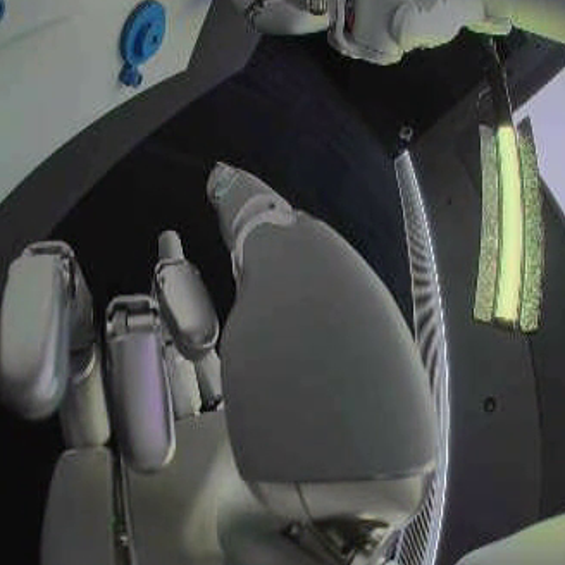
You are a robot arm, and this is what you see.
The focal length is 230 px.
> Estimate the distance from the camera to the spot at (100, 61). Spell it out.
thirteen centimetres
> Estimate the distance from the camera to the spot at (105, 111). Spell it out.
eighteen centimetres
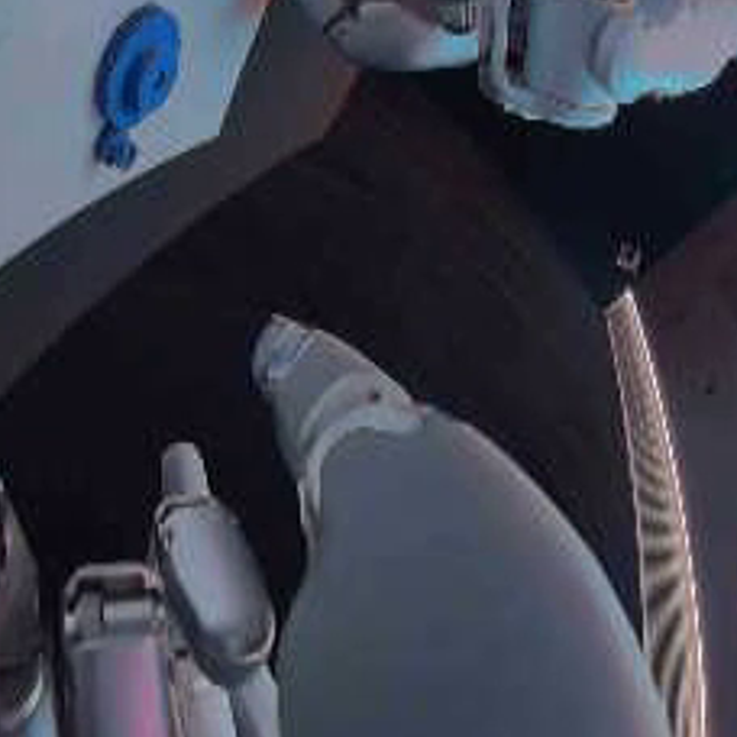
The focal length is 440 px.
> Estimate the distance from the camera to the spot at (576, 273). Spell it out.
two hundred sixty-nine centimetres
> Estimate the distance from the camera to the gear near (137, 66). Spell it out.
twenty-one centimetres
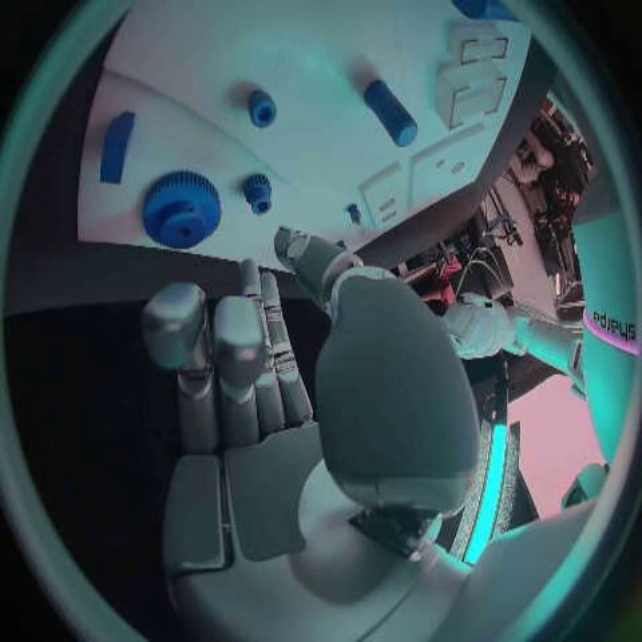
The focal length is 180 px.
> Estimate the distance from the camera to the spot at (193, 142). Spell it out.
seven centimetres
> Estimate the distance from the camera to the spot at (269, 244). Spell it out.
twenty-one centimetres
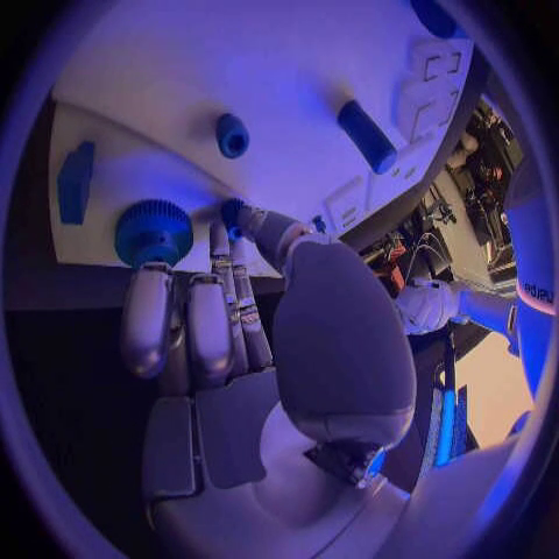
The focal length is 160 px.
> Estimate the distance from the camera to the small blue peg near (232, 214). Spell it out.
twelve centimetres
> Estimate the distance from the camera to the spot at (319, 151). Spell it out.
ten centimetres
